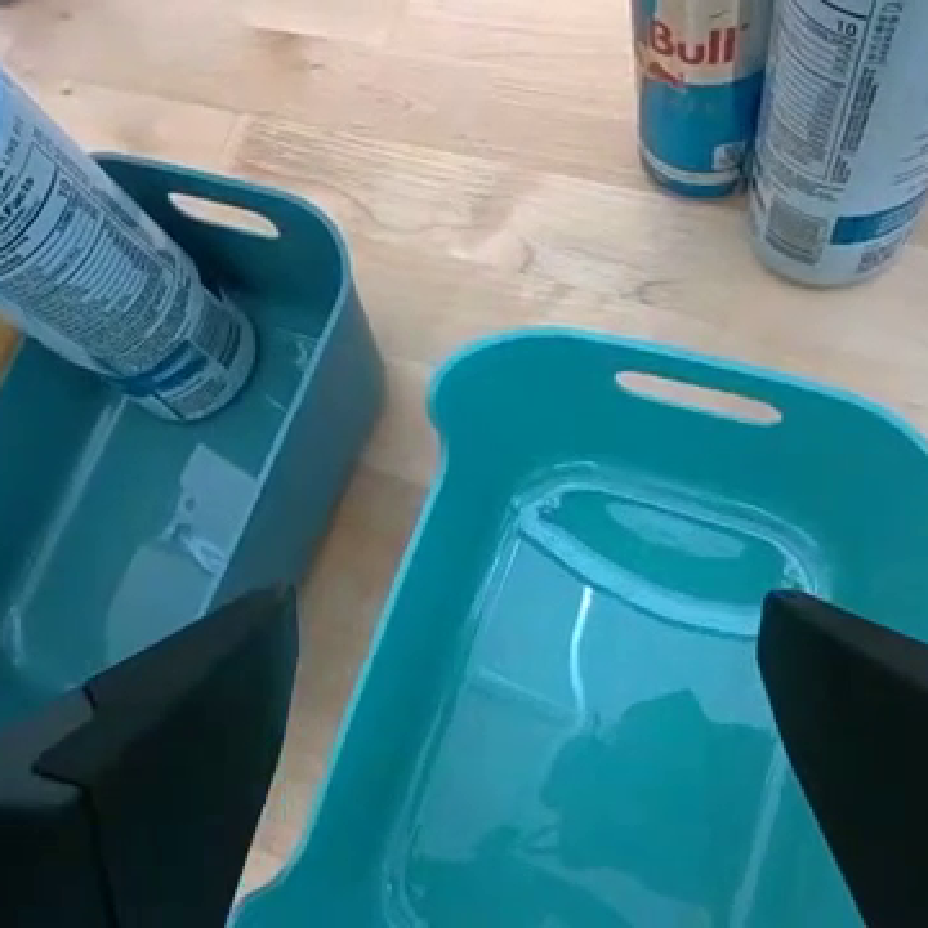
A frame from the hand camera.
For someone facing the lens head-on, which arm, left or right, would have to reach across their body to touch the blue-marked can at x=699, y=37?
Answer: Right
If you cut the photo in half but wanted to keep the blue-marked can at x=699, y=37, which half would you throw away, right or left?
Answer: Left
